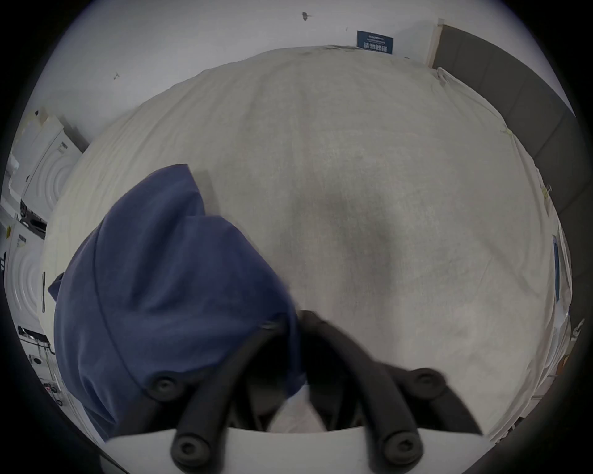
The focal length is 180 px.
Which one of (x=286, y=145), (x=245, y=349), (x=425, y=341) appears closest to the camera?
(x=245, y=349)

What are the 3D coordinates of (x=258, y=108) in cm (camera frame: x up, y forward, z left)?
(18.1, 20.0, 5.5)

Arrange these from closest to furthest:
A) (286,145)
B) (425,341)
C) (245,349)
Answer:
(245,349) < (425,341) < (286,145)

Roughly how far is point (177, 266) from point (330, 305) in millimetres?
115

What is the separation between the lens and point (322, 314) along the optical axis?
4.33 inches

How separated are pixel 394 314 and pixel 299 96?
0.29m

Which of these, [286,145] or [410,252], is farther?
[286,145]

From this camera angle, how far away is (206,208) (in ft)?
0.48

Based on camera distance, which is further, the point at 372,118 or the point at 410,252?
the point at 372,118

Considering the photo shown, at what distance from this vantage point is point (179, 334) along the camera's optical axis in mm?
94

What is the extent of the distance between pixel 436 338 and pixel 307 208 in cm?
15.1

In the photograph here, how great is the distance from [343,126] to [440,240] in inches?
6.21

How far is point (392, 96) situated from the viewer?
0.668 ft

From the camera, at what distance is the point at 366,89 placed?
0.21 m

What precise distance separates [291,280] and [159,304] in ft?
0.34

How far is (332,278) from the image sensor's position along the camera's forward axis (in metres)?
0.12

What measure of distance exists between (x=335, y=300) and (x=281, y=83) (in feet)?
1.14

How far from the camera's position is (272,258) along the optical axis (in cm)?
12.5

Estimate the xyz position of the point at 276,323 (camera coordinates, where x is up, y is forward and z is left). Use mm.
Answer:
(-46, 86, 11)

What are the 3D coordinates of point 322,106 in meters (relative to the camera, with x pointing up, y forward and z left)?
(0.176, 0.191, -0.034)

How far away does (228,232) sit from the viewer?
0.411 ft

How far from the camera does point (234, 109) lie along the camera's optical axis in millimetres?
208

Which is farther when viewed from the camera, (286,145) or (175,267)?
(286,145)
